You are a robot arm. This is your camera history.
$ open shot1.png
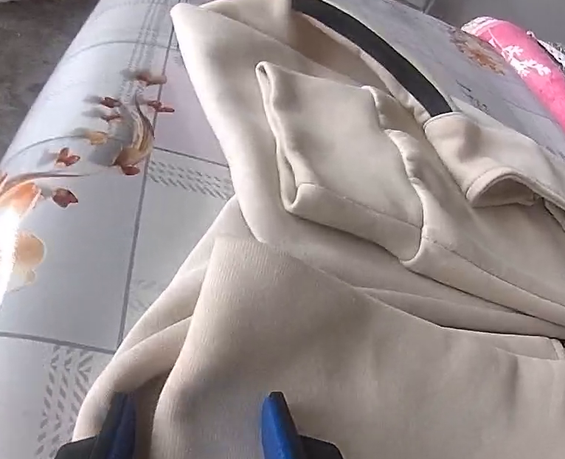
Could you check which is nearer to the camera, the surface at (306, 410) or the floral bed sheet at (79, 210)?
surface at (306, 410)
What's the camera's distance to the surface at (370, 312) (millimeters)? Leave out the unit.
154
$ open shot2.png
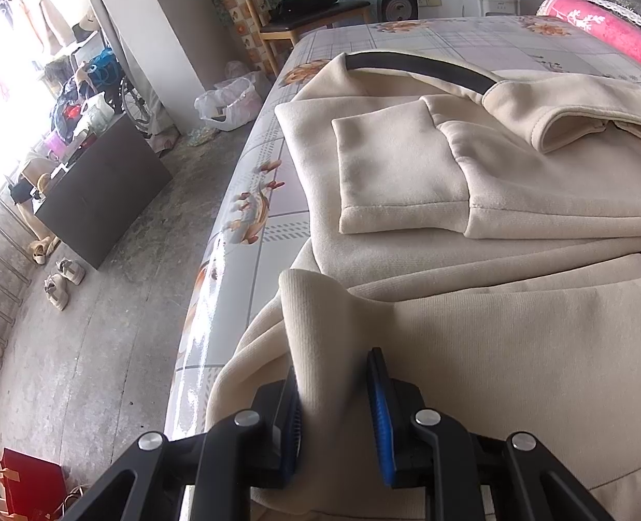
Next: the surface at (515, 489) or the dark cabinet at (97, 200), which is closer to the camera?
surface at (515, 489)
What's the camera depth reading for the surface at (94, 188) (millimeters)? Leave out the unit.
1010
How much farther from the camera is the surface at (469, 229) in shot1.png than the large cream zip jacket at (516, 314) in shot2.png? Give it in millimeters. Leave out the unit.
127
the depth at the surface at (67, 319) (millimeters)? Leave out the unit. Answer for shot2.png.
1032
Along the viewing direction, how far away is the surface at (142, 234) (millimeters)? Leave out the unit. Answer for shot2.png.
1129
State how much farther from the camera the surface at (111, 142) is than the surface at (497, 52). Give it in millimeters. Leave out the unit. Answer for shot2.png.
707
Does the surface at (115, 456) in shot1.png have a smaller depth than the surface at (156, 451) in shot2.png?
nope
